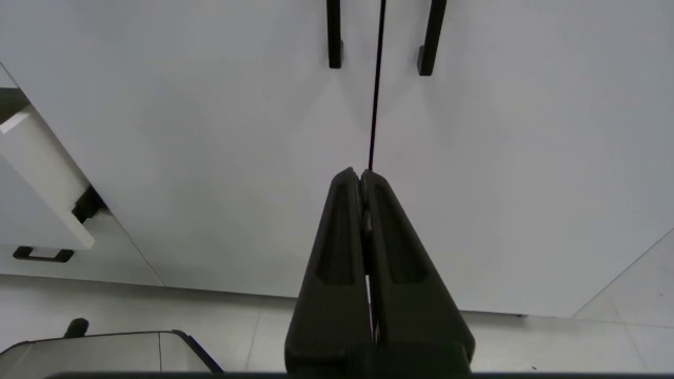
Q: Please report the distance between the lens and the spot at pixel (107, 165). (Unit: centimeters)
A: 43 cm
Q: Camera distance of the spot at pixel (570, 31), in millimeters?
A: 261 mm
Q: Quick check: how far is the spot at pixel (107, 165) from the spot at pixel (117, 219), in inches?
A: 5 in
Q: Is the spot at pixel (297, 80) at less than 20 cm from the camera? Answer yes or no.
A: no
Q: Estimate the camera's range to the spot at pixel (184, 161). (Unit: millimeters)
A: 410 mm
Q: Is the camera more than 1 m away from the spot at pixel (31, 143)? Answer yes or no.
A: no
